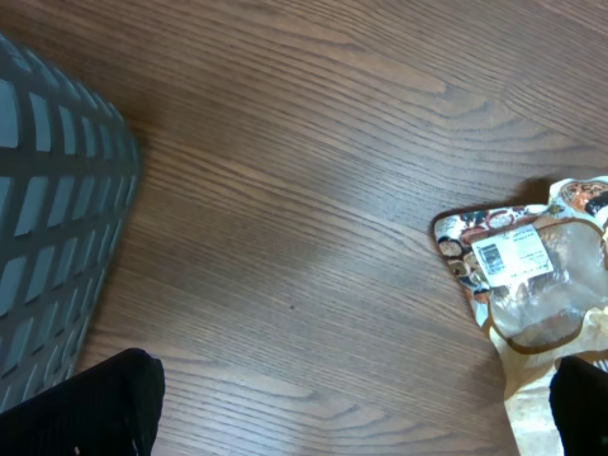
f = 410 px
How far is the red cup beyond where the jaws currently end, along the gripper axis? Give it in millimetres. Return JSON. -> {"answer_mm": null}
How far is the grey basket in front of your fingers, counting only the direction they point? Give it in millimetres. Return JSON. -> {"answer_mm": 69}
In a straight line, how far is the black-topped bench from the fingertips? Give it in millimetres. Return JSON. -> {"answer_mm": null}
